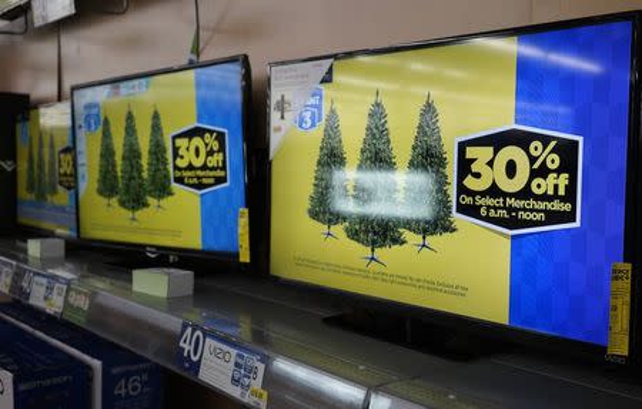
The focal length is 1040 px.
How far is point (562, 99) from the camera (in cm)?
175.8
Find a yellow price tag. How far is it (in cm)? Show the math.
Pixel: (619, 309)
Edge pixels: (618, 354), (621, 262)
Apparent size = sqrt((621 - 618)^2 + (354 - 262)^2) = 92 px
Real size: about 14.8 cm
Distance from the camera = focal length * real size / apparent size = 1040 * 14.8 / 92 = 167.3 cm
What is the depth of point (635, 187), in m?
1.665
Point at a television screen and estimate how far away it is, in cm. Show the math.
Pixel: (461, 174)
Edge pixels: (273, 174), (624, 174)
Apparent size = 624 - 273 = 351 px
Real size: about 64.2 cm
Distance from the camera = focal length * real size / apparent size = 1040 * 64.2 / 351 = 190.2 cm
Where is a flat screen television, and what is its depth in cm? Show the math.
Pixel: (164, 157)
Edge pixels: (133, 245), (197, 64)
Apparent size = sqrt((197 - 133)^2 + (245 - 64)^2) = 192 px
Real size: about 51.2 cm
Distance from the camera = focal length * real size / apparent size = 1040 * 51.2 / 192 = 277.3 cm
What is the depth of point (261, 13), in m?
2.805
